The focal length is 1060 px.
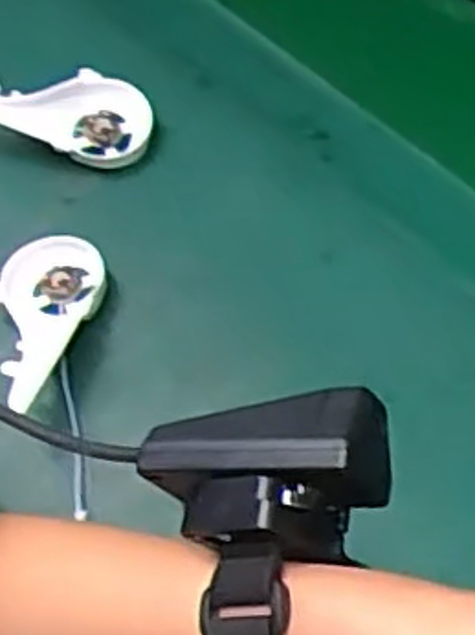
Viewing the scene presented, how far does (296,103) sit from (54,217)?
13.3 centimetres

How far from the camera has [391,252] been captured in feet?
1.60

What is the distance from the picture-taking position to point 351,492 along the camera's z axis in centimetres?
29.7

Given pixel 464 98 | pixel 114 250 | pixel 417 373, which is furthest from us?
pixel 464 98

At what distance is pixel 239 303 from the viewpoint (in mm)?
488

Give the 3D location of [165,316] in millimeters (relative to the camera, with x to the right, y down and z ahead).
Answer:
(-33, 0, 491)

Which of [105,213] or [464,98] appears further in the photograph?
[464,98]

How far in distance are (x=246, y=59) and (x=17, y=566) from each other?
12.77 inches

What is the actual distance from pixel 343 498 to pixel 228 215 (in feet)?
0.78

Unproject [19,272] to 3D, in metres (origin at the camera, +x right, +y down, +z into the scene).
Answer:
(-0.099, -0.020, 0.494)

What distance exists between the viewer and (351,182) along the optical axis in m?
0.51

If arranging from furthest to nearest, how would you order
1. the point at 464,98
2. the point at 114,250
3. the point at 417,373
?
the point at 464,98 → the point at 114,250 → the point at 417,373

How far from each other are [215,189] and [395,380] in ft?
0.44

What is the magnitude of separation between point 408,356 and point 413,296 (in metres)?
0.03

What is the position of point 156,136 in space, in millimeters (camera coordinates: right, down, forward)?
(-39, -89, 530)

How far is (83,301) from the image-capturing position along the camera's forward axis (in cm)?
48.6

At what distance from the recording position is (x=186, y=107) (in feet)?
1.80

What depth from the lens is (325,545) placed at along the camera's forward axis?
29.9 centimetres

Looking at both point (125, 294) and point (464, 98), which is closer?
point (125, 294)

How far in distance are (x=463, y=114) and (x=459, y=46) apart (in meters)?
0.06

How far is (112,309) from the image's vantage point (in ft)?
1.62

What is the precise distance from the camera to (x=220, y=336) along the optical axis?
1.580 feet

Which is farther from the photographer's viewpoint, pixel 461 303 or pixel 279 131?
pixel 279 131
